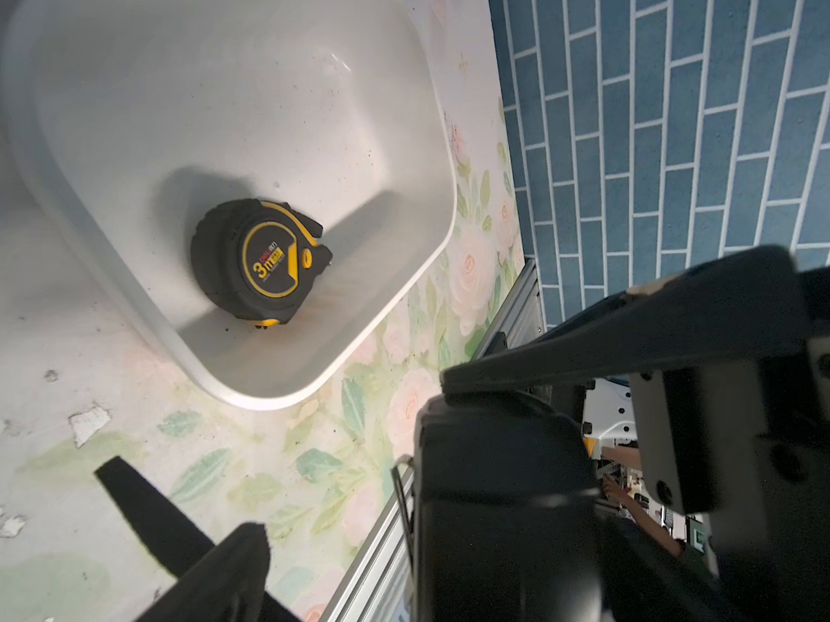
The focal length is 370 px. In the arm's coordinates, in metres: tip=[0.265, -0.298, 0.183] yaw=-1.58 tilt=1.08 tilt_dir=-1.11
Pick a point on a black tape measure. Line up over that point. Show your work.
Black tape measure: at (257, 253)
Going straight down, the gripper lands at: (433, 525)
Error right in the image ~ 0.037 m, after correcting for the viewing angle (in raw pixels, the point is left of the landing spot)
Error up in the image ~ 0.075 m
Image right, in the arm's axes = (cos(yaw), sin(yaw)) = (cos(-1.58), sin(-1.58)) = (-0.009, -1.000)
Image up, in the arm's axes = (-sin(yaw), cos(yaw)) = (1.000, -0.009)
Move = error right * image right + error up * image up = 0.037 * (-0.009, -1.000) + 0.075 * (1.000, -0.009) = (0.075, -0.038) m
New position = tip + move = (0.265, -0.298) + (0.075, -0.038) = (0.340, -0.336) m
Distance to move = sqrt(0.075**2 + (-0.038)**2) = 0.084 m
Already lined up (within 0.02 m)? 0.084 >= 0.02, so no
